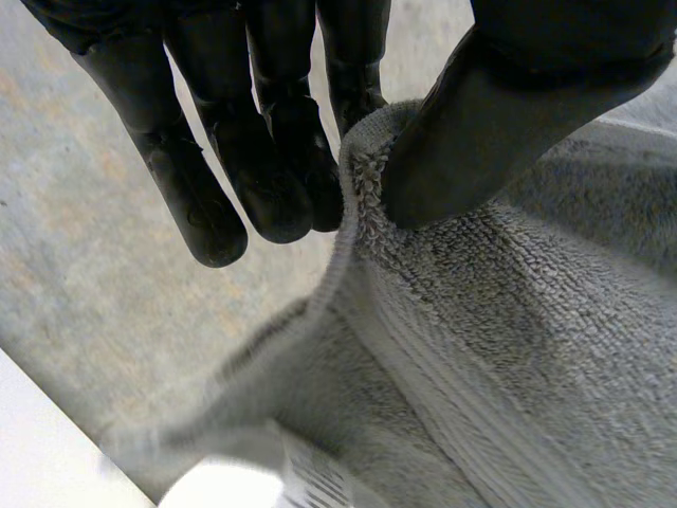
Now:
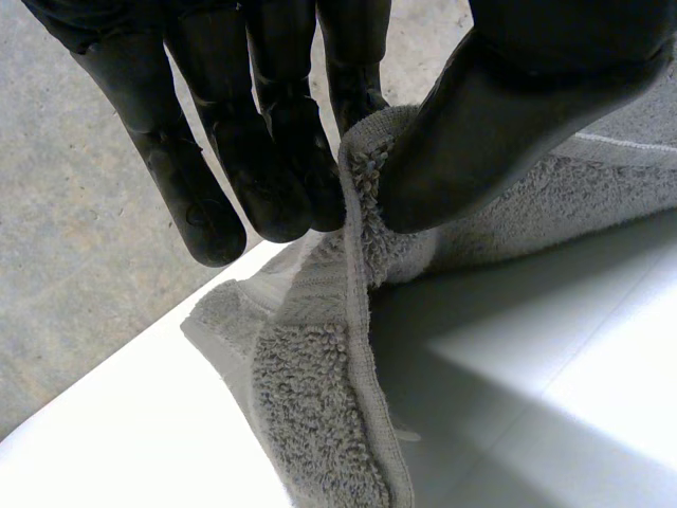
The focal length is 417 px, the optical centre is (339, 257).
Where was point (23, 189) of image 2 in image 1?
[188, 286]
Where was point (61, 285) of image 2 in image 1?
[213, 365]
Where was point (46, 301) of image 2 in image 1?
[200, 378]
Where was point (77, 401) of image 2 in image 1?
[229, 474]
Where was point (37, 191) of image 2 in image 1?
[198, 287]
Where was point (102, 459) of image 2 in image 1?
out of view
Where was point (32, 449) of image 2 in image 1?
out of view
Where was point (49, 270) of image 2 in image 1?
[204, 352]
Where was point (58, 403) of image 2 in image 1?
[210, 468]
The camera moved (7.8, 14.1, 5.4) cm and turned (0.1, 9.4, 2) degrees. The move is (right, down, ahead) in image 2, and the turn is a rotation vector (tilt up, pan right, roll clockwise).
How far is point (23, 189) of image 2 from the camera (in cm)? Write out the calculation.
Match in image 1: (188, 286)
Lens distortion: small
Corrected for the turn = (188, 286) rotated by (-0.1, -9.4, -2) degrees = (106, 296)
Parallax in y = 296 - 189 = 107 px
Pixels from centre = 296 - 257 = 39 px
Depth = (focal length * move down - pixels from centre * move ahead) / parallax = (417 * 14.1 - 39 * 5.4) / 107 = (5879.7 - 210.6) / 107 = 5669.1 / 107 = 53.0 cm
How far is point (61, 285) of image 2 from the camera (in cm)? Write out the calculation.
Match in image 1: (213, 365)
Lens distortion: small
Corrected for the turn = (213, 365) rotated by (-0.1, -9.4, -2) degrees = (138, 379)
Parallax in y = 379 - 285 = 94 px
Pixels from centre = 379 - 257 = 122 px
Depth = (focal length * move down - pixels from centre * move ahead) / parallax = (417 * 14.1 - 122 * 5.4) / 94 = (5879.7 - 658.8) / 94 = 5220.9 / 94 = 55.5 cm
